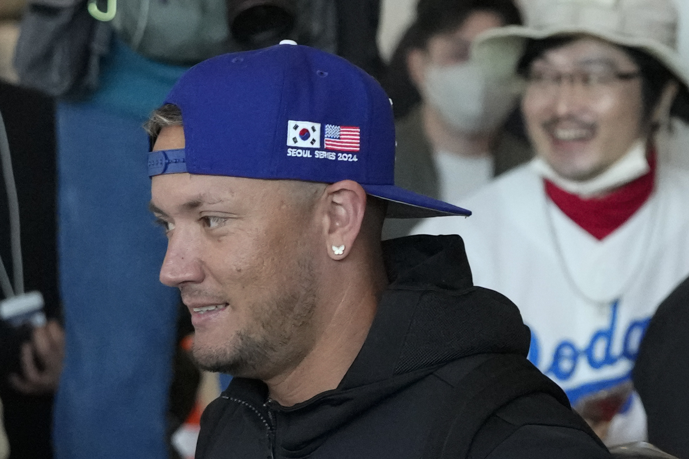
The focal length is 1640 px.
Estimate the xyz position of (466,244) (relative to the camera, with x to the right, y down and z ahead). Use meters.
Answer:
(0.33, 0.04, 4.45)

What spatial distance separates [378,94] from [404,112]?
84.3 inches

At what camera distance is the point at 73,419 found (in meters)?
4.86

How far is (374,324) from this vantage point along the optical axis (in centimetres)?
219

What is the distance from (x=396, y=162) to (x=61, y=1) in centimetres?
107

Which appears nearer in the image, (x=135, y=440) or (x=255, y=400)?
(x=255, y=400)

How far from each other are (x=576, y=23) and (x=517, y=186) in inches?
19.8

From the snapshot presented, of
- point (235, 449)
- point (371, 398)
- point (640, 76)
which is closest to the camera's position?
point (371, 398)

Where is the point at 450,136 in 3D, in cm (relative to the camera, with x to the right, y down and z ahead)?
(29, -26, 455)

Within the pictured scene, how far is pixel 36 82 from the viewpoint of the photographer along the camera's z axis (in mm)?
4785

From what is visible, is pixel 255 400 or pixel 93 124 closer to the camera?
pixel 255 400

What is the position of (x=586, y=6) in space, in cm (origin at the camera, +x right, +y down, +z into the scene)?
(61, -56, 413)

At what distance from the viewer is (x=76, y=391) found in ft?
16.0

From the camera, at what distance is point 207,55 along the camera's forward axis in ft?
15.3

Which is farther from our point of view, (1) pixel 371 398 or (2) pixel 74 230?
(2) pixel 74 230

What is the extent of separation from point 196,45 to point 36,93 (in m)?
0.52

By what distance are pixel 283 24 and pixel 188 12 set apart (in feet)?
1.04

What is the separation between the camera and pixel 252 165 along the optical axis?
2207 millimetres

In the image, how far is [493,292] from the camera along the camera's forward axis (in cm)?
227

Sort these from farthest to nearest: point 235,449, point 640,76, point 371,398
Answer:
point 640,76
point 235,449
point 371,398

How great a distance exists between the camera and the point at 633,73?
4.17 meters

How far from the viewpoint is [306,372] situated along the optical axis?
232cm

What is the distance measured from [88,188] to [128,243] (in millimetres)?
208
